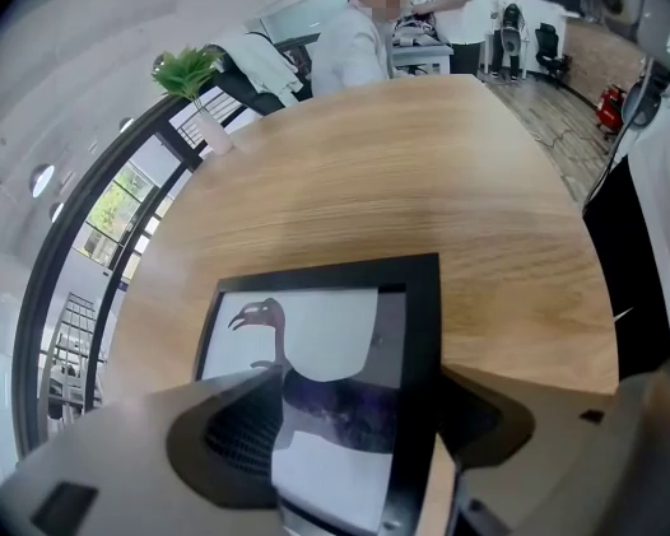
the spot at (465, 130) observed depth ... 18.6 cm
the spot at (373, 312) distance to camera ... 11.4 cm
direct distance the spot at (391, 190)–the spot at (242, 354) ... 19.9 cm
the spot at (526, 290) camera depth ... 9.8 cm
